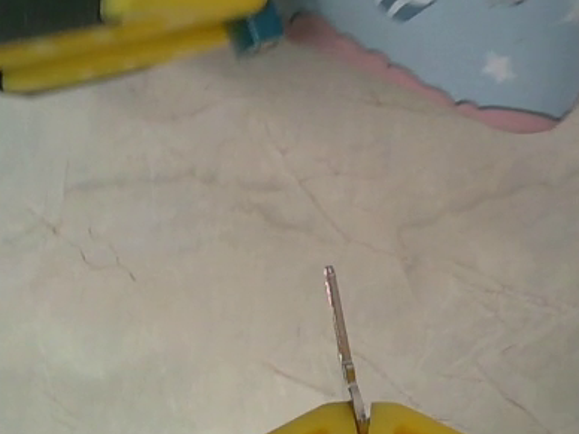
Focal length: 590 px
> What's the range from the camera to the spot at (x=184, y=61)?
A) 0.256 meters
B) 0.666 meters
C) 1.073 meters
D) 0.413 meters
A
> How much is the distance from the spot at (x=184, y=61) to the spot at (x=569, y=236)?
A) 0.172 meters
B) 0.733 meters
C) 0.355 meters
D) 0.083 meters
A
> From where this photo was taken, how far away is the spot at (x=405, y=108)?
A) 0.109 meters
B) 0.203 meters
B
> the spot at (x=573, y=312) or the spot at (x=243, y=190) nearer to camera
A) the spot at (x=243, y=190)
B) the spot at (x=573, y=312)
B
